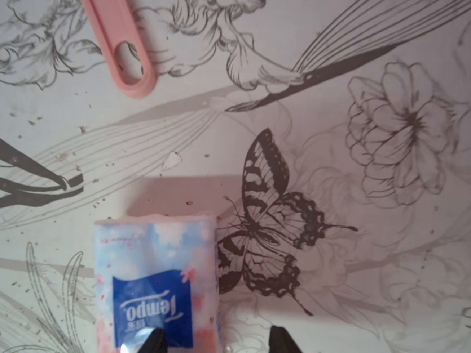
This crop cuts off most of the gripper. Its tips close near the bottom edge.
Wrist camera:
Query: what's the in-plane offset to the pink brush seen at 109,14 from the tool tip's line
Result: 2.3 inches left and 4.5 inches up
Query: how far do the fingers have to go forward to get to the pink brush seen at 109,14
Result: 3.7 inches
